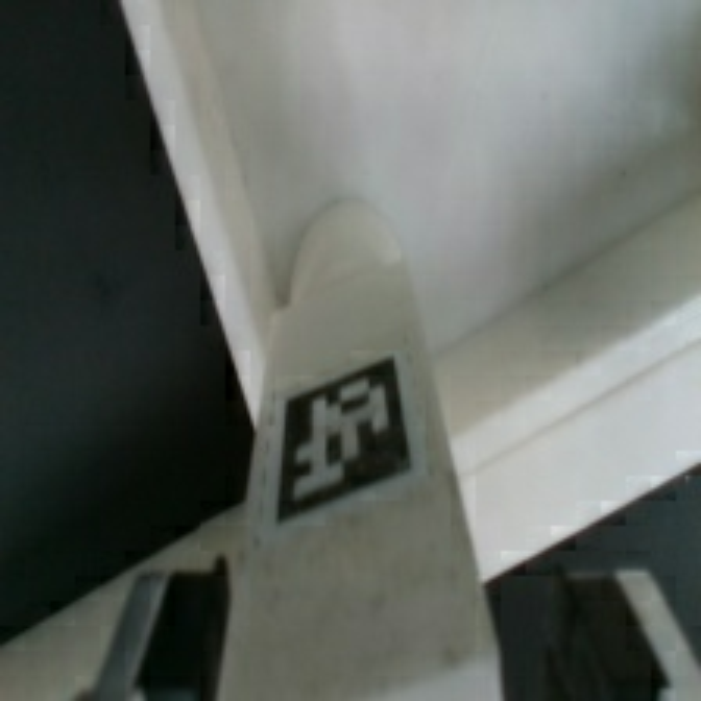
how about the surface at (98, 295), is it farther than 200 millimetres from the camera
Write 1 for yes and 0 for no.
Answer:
0
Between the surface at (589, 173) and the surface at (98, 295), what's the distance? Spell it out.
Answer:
One hundred forty millimetres.
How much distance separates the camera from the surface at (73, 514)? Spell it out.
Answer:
One hundred fifty-eight millimetres.
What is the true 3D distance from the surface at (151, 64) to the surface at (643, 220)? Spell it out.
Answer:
One hundred thirty-two millimetres.
